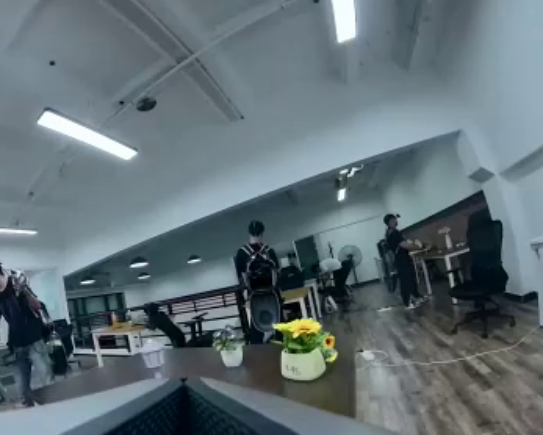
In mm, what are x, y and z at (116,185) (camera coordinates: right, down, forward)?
(-2951, -751, 3976)

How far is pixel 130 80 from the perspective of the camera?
2.347 meters

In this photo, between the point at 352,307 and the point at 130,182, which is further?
the point at 352,307

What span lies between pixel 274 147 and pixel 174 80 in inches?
60.69

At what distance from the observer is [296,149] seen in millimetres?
3227

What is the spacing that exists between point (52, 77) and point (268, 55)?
247.1 cm

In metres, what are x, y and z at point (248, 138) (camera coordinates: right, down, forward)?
(-0.297, -1.138, 3.433)

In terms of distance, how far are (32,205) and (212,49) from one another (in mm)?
4780

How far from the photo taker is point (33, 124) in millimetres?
2055

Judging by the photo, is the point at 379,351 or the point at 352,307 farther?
the point at 352,307

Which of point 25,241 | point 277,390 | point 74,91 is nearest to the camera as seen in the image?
point 277,390

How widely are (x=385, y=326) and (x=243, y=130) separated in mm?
3378

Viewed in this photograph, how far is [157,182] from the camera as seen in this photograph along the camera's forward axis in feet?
12.275

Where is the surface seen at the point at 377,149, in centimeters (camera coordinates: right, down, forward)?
(129.9, -82.4, 296.4)

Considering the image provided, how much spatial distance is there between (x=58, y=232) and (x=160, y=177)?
11.344 ft

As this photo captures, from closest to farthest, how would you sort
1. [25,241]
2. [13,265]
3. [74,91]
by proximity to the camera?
[74,91] < [13,265] < [25,241]

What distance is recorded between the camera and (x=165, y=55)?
207.9 cm

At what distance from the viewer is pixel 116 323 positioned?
265.4 cm

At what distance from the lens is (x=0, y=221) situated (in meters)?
2.971

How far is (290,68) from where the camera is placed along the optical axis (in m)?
2.976

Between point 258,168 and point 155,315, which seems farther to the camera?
point 258,168

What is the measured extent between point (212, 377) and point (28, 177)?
4732 mm

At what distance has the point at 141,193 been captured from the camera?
380.2 centimetres
